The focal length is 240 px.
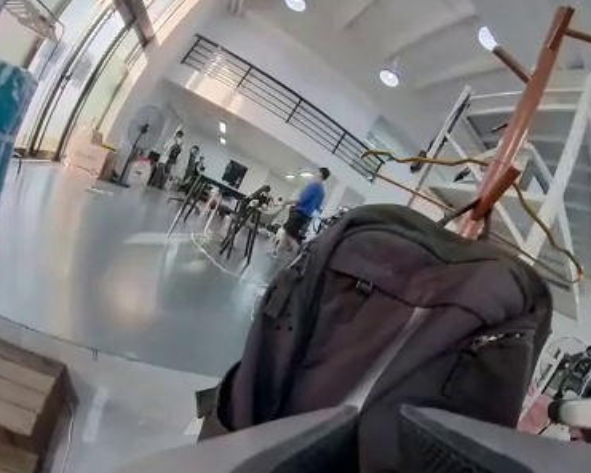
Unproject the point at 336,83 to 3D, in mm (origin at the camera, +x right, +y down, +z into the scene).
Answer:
(861, -4159, 6231)

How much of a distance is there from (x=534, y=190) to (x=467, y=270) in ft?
2.71

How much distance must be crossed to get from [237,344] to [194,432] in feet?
1.66

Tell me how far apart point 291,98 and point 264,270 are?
16.699ft

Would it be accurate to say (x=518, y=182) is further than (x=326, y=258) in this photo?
Yes

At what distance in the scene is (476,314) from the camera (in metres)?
0.15

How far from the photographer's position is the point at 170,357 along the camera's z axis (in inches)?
38.99

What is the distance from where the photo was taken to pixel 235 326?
4.842 feet

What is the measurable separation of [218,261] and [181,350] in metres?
1.60

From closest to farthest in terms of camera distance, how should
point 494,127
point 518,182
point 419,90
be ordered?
point 518,182 → point 494,127 → point 419,90

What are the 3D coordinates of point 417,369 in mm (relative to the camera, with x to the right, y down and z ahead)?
(93, 105, 153)

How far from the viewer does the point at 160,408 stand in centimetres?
89.1

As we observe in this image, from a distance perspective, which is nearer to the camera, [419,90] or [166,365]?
[166,365]

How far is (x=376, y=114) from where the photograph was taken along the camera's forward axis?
6.63 m

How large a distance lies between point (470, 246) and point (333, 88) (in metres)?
7.28

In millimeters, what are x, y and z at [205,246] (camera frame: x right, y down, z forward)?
(-1060, 99, 2931)

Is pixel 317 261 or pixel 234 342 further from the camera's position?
pixel 234 342

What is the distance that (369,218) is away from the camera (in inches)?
9.21

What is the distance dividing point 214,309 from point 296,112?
5936 millimetres

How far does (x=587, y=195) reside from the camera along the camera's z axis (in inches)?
25.07

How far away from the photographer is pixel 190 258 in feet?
7.86

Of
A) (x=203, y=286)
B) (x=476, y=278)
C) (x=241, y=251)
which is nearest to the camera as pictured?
(x=476, y=278)

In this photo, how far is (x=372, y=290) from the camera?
202mm
